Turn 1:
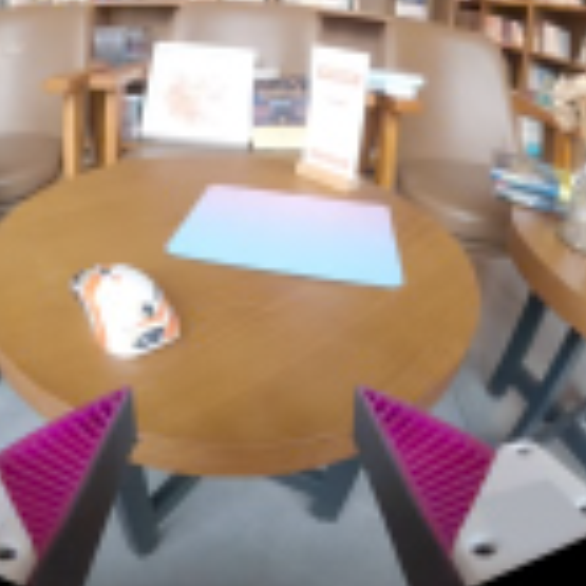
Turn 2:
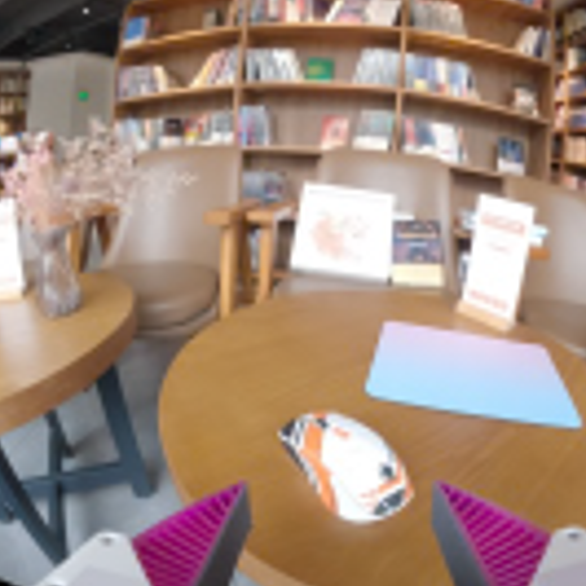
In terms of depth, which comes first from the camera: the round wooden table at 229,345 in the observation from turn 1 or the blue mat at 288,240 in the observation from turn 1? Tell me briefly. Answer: The round wooden table is in front.
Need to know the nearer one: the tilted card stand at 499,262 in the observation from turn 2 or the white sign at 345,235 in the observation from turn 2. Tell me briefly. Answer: The tilted card stand is nearer the lens.
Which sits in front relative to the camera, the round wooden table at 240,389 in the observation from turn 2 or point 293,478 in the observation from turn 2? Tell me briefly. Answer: Looks like point 293,478 in the observation from turn 2.
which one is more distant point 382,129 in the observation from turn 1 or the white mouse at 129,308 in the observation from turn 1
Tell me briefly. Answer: Point 382,129 in the observation from turn 1 is the farther one.
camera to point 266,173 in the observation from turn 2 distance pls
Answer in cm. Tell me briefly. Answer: It's about 206.0 cm away.
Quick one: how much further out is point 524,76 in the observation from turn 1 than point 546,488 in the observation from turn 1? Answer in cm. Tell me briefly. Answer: It's 266.9 cm farther away.
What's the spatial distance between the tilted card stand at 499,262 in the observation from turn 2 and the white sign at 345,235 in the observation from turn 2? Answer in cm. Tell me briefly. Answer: Roughly 60.7 cm.
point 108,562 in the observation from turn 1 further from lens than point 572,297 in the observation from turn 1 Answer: yes
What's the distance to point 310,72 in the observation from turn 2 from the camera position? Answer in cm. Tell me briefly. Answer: 195.3 cm, roughly.
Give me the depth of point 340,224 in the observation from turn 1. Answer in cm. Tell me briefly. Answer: Point 340,224 in the observation from turn 1 sits about 59.7 cm away.
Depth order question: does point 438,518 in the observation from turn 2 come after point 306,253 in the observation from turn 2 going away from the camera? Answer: no
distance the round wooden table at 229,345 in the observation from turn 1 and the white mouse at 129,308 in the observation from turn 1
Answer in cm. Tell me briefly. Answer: Estimated: 9.0 cm.
